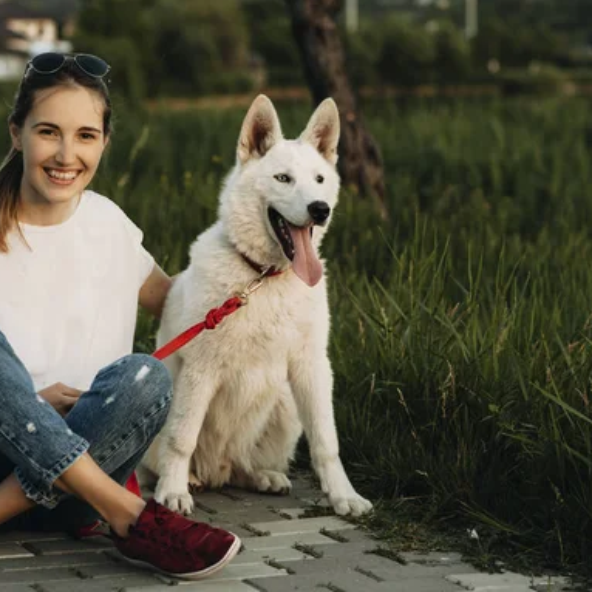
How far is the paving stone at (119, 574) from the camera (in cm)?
427.3
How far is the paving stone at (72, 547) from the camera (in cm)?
459.4
